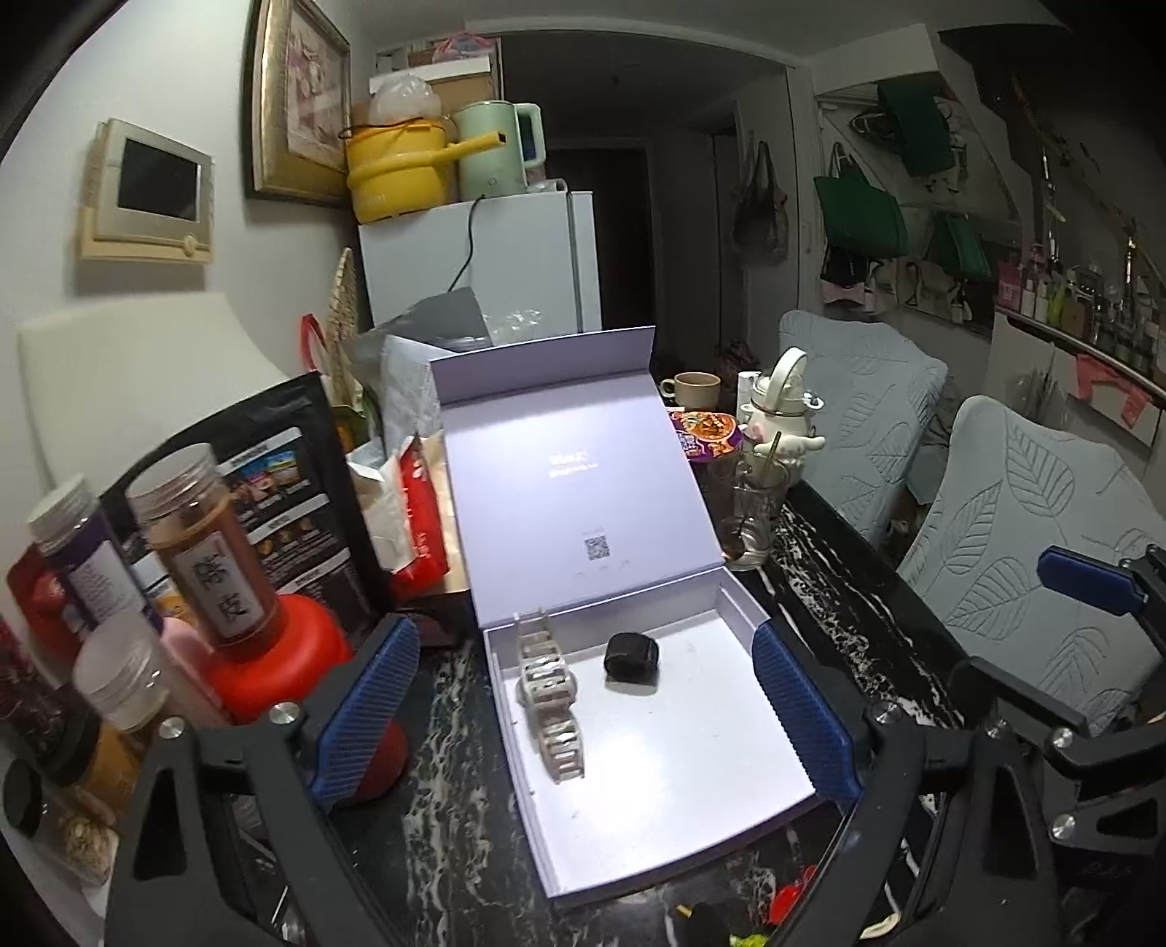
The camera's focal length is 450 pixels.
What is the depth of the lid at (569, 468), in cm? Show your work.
Physical size ≈ 21.8 cm
Edge pixels: (455, 495), (678, 443)
Size in pixels = sqrt((678 - 455)^2 + (495 - 443)^2) = 229 px
Depth = focal length * physical size / size in pixels = 450 * 21.8 / 229 = 42.8 cm
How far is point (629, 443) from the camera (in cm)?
42.8
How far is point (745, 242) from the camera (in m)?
1.856
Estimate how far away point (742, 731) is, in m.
0.301
